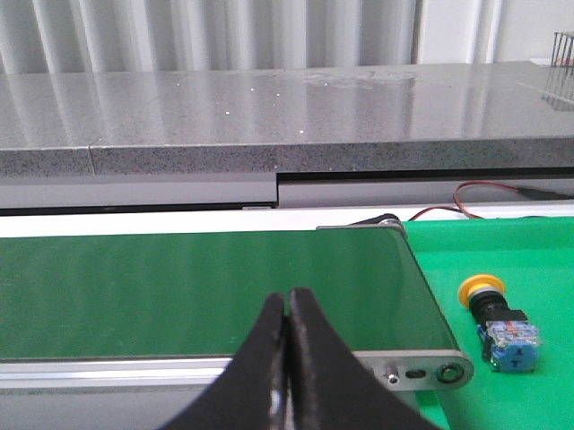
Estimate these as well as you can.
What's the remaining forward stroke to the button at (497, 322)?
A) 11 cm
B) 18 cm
B
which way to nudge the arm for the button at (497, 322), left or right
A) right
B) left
A
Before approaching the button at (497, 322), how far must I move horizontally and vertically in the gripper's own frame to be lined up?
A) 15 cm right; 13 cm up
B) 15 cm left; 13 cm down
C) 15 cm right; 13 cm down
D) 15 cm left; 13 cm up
C
